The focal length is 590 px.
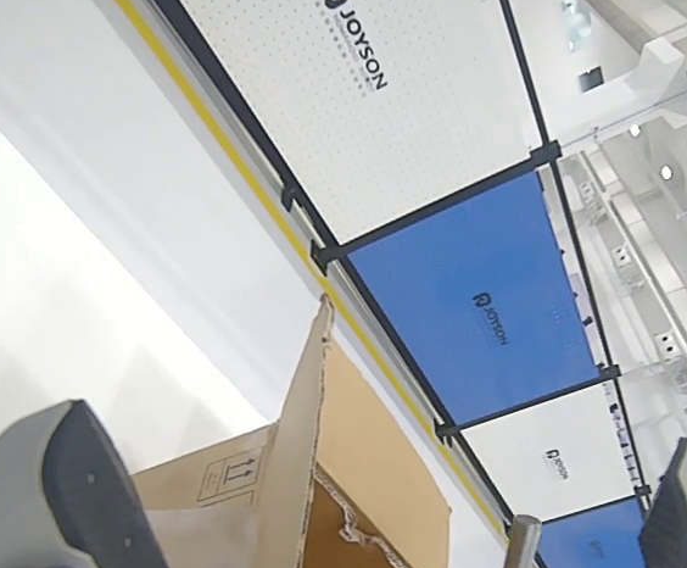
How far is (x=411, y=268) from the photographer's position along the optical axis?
294.3 centimetres

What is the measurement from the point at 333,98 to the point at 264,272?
29.35 inches

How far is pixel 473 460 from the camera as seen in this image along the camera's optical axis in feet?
12.415

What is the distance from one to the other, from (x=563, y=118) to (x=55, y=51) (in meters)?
6.383

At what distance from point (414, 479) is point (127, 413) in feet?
0.940

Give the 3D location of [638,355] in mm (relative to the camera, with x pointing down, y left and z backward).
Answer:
(776, -3374, -6414)

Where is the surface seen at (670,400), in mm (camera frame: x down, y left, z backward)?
(1268, -3711, -6227)

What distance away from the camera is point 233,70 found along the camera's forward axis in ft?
8.206

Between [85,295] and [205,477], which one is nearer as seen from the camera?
[205,477]

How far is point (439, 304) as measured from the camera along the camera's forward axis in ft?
10.047

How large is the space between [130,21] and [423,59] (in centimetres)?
106.5

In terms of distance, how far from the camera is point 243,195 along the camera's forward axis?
8.219 feet

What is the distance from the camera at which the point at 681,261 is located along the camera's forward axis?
23.874ft

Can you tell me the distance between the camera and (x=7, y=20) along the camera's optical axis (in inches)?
67.65

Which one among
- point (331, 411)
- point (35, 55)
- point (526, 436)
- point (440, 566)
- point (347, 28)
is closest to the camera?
point (331, 411)

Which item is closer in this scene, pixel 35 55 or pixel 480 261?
pixel 35 55

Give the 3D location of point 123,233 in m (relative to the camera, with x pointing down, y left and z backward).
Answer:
(-0.136, 0.615, -1.736)

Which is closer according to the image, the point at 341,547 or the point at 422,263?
the point at 341,547

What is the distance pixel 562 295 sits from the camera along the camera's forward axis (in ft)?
9.797

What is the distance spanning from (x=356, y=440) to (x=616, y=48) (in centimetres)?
843.2

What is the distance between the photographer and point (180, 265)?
6.291 feet

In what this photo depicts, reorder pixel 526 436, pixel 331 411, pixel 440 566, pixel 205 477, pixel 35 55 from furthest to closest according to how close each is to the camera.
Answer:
pixel 526 436
pixel 35 55
pixel 440 566
pixel 331 411
pixel 205 477

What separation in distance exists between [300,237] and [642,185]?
647.3 centimetres
